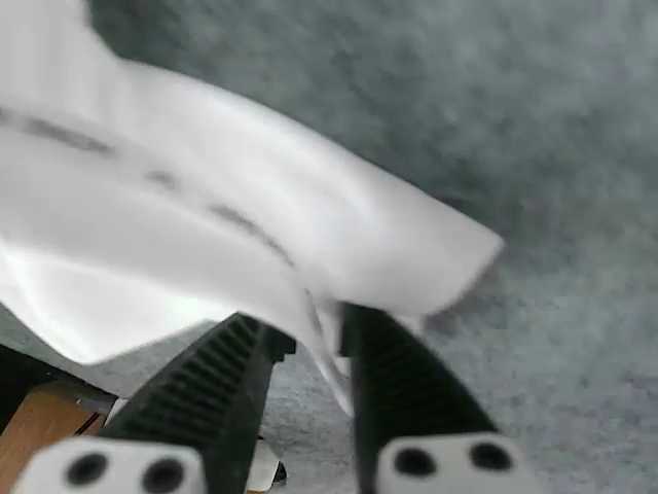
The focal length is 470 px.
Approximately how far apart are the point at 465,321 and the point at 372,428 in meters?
0.080

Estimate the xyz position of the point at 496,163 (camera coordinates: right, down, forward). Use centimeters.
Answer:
(4.0, -1.8, 10.9)

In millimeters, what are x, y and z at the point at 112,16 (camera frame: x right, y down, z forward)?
(-45, -48, 101)

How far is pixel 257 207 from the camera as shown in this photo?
12.5cm

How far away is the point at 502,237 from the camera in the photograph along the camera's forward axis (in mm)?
125

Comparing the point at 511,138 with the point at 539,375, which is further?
the point at 539,375

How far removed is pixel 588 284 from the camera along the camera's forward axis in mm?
132

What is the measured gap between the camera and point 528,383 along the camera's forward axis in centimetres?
17.5

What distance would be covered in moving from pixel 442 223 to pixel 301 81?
0.050 metres

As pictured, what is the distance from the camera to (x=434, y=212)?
0.119 m

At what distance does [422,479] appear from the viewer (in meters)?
0.071

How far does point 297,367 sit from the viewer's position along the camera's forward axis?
201 mm

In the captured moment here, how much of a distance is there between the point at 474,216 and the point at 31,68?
0.113 m

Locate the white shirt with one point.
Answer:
[206,237]

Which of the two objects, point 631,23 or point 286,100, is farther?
point 286,100

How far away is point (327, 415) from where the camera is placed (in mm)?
230

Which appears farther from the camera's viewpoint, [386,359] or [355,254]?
[355,254]

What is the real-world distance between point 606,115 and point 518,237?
38 millimetres
